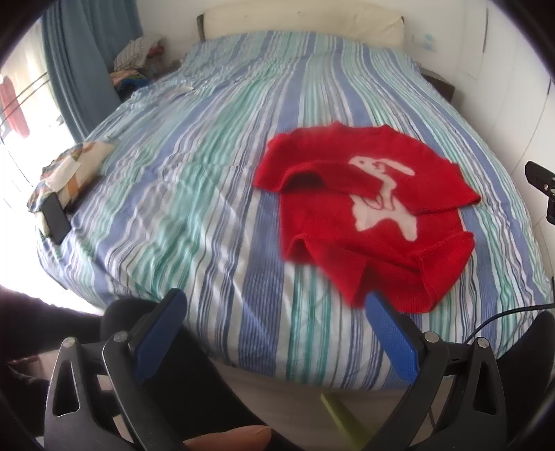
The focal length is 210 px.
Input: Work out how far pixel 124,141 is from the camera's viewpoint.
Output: 21.8 in
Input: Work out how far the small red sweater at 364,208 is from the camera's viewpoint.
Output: 12.3 in
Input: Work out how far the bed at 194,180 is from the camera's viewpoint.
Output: 15.4 in
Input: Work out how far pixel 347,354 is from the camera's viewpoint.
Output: 8.3 in
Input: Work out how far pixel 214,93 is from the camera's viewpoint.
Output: 26.6 in
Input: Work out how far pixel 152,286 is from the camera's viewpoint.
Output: 9.9 in
